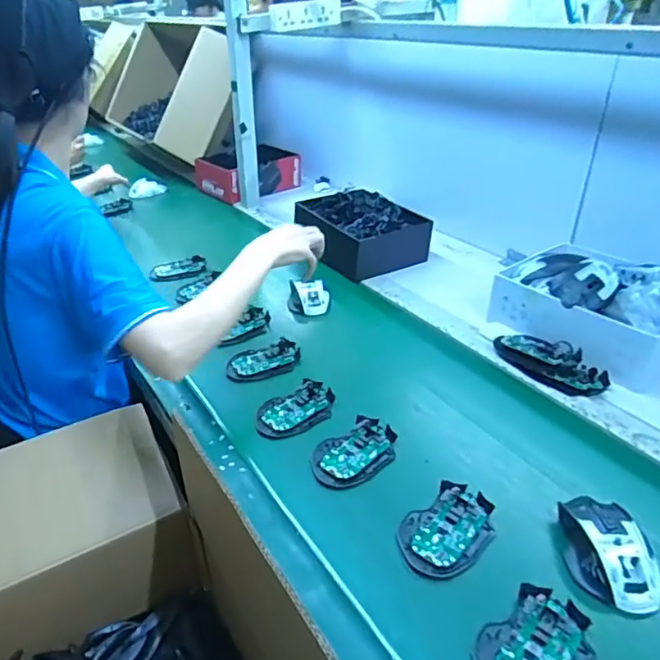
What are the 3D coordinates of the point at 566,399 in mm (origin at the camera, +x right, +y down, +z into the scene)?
(300, 91, 777)

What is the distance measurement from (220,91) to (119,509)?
1202 mm

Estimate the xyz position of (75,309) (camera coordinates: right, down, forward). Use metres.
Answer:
(-0.334, -0.027, 0.673)

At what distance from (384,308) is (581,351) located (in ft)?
1.013

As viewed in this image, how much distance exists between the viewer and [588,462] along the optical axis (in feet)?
2.244

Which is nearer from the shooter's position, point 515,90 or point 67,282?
point 67,282

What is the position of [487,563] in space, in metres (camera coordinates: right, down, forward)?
(0.145, 0.226, 0.560)

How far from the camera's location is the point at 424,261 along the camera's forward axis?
1138mm

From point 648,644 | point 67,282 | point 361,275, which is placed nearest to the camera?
point 648,644

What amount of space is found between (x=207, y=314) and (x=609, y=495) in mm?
496

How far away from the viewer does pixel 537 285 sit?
88.5 cm

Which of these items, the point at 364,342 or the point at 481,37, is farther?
the point at 481,37

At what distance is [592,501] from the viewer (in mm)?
612

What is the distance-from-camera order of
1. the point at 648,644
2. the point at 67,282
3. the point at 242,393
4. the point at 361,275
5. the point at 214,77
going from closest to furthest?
the point at 648,644
the point at 67,282
the point at 242,393
the point at 361,275
the point at 214,77

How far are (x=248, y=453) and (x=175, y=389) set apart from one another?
15.1 cm

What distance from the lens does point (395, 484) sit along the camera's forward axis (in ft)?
2.103

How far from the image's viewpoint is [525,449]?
2.284ft

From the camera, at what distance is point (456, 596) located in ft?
1.734

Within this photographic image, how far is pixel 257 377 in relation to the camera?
2.616 ft

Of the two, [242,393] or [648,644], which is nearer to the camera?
[648,644]

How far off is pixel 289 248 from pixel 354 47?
2.695ft

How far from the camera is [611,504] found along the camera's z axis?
2.000 feet

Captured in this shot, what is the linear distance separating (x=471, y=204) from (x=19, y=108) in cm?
92.4
